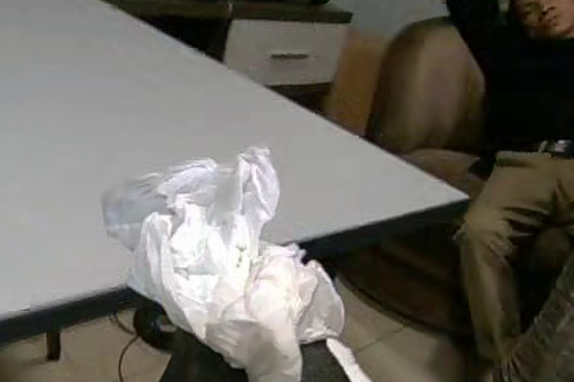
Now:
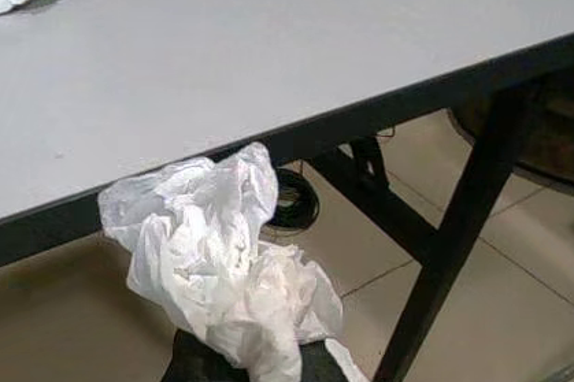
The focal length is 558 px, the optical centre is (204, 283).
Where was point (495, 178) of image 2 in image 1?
hidden
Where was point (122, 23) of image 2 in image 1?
out of view
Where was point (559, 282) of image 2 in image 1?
out of view
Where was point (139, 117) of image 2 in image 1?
out of view
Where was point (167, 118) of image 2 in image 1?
out of view
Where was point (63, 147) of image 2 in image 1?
out of view
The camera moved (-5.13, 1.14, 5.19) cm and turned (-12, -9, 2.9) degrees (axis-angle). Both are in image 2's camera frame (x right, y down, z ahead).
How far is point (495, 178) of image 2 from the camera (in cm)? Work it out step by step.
Same point in image 1: hidden, so can't triangulate
Depth by eye ≈ 41.6 cm
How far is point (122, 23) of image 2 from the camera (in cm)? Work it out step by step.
Same point in image 1: out of view, so can't triangulate
Depth by eye ≈ 22.8 cm
